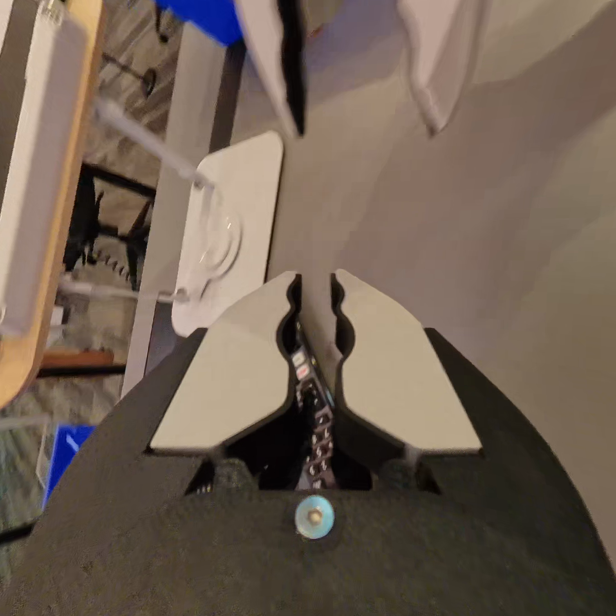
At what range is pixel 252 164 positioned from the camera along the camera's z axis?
0.335m

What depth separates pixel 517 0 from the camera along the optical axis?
0.185 metres

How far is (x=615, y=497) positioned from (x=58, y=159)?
1.181 ft

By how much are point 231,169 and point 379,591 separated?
15.19 inches

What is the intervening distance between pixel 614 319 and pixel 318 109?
27.1 cm

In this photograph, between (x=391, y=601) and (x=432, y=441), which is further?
(x=432, y=441)

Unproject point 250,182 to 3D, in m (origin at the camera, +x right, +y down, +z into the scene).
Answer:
(-0.060, -0.135, 0.332)

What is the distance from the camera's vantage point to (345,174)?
25.8cm

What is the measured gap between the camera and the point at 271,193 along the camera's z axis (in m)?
0.310

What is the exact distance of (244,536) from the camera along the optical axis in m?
0.048

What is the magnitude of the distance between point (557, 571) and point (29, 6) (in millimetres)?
361

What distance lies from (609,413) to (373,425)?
14.9 cm

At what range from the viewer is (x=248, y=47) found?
1.222 ft

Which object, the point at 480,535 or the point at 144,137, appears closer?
the point at 480,535

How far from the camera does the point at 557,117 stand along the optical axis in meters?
0.167

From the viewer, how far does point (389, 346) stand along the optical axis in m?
0.087

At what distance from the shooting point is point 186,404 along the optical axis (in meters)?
0.072

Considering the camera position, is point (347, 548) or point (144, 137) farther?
point (144, 137)

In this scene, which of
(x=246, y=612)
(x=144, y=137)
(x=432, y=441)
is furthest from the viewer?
(x=144, y=137)

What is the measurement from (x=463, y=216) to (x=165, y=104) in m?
2.927

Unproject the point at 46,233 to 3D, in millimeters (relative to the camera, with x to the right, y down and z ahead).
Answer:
(-171, -50, 209)

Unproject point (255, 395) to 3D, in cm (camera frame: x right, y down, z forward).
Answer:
(-1.2, 2.0, 7.4)

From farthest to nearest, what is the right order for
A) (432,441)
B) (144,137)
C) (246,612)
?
(144,137)
(432,441)
(246,612)
